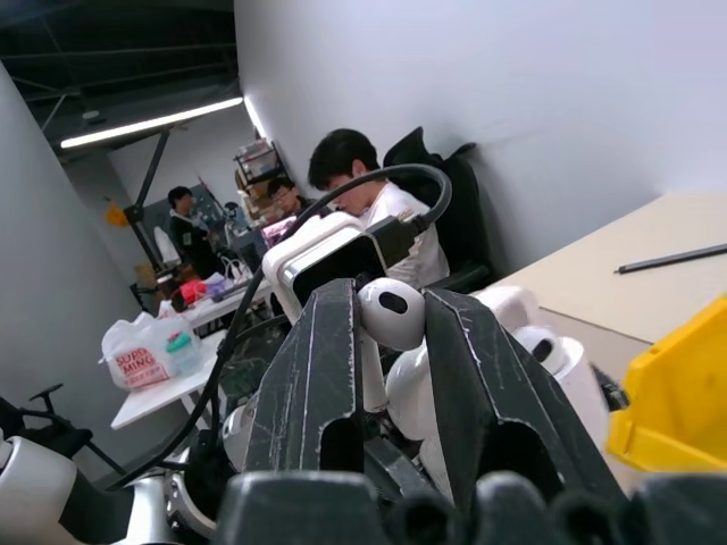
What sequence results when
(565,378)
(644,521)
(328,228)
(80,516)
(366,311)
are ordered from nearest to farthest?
(644,521) < (366,311) < (565,378) < (328,228) < (80,516)

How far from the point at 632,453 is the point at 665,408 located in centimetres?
4.0

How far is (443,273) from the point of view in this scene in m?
1.35

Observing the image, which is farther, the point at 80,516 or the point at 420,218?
the point at 80,516

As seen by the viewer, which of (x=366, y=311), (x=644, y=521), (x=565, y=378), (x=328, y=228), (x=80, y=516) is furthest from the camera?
(x=80, y=516)

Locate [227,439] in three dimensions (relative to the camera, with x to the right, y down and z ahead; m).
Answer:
(-0.083, 0.102, 0.276)

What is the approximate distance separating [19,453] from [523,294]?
0.940 ft

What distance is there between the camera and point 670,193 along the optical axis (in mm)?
793

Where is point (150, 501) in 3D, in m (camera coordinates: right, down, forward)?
(-0.141, 0.150, 0.295)

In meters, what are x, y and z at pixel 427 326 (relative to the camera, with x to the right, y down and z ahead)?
(0.014, 0.011, 0.096)

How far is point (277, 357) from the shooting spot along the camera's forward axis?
7.1cm

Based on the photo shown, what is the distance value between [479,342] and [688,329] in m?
0.31

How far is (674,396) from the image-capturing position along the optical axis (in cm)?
29.5

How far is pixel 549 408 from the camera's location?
6.4cm

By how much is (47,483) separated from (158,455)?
64mm

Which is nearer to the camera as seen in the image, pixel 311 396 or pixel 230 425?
pixel 311 396

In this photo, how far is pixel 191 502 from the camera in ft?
0.93

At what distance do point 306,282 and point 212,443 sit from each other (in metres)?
0.16

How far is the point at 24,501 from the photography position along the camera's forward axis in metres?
0.24

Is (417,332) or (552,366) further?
(552,366)

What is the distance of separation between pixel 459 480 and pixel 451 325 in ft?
0.08

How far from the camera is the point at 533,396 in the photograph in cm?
6.4

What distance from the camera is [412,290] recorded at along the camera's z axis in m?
0.10
